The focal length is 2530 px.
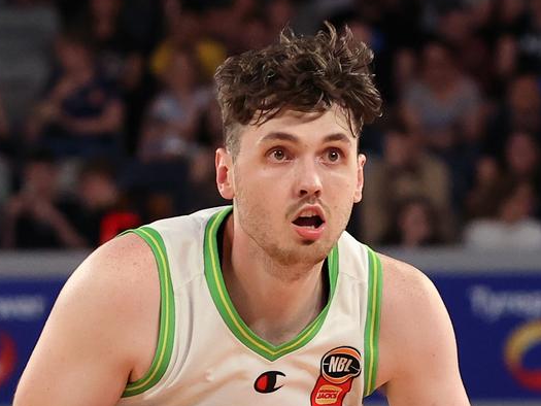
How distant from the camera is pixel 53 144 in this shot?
17.0 metres

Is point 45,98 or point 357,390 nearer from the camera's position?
point 357,390

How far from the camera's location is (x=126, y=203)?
14870 millimetres

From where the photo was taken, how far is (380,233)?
14950 mm

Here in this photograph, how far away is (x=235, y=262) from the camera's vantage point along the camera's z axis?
601 centimetres

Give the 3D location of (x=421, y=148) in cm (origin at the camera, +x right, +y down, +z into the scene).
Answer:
(97, -35, 1630)

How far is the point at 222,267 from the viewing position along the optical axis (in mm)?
6062

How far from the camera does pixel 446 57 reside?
17.2m

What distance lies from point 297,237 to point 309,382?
1.85 feet

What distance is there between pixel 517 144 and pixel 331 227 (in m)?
10.6

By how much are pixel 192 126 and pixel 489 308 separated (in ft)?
11.4

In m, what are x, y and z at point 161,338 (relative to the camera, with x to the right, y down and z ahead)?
(-0.24, 0.30, 5.60)

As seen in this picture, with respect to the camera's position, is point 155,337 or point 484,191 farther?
point 484,191

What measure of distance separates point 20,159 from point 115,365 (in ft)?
38.2

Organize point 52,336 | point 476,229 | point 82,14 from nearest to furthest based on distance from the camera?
point 52,336 < point 476,229 < point 82,14

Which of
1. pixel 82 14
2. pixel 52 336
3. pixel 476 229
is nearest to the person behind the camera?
pixel 52 336

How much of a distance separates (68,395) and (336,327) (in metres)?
0.80

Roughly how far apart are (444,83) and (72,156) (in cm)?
257

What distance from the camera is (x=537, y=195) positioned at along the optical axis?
620 inches

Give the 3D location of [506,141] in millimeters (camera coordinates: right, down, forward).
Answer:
(1520, -395, 16338)

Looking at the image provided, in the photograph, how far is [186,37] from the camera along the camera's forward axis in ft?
57.6

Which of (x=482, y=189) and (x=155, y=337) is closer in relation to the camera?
(x=155, y=337)

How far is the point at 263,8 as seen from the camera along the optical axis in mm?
18280
